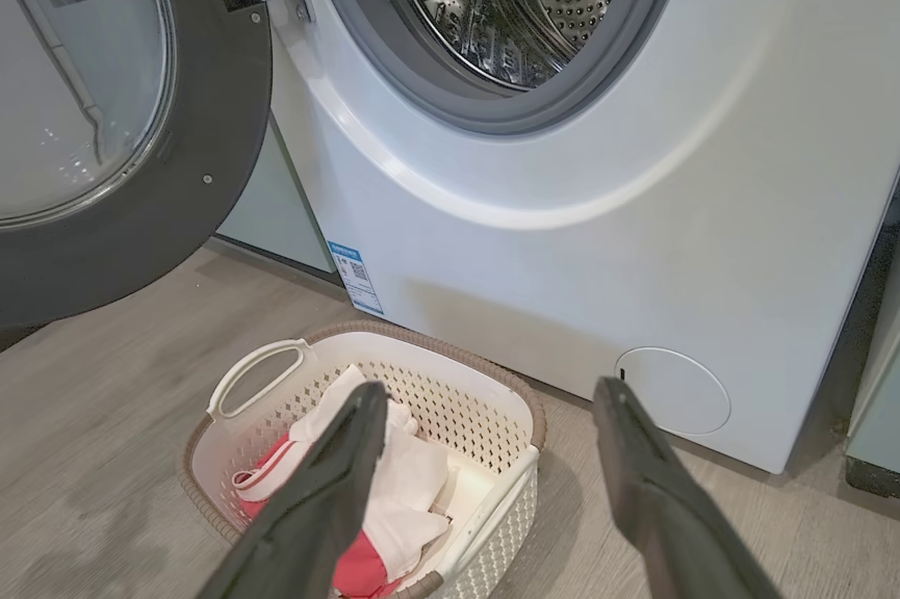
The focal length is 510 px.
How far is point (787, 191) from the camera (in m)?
0.307
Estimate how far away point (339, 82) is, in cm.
50.5
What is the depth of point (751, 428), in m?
0.450
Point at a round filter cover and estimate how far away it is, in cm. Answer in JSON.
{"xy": [672, 390], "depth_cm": 47.8}
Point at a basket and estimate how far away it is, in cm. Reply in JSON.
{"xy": [464, 581], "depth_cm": 34.0}
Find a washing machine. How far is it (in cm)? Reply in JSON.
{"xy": [651, 198], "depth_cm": 36.4}
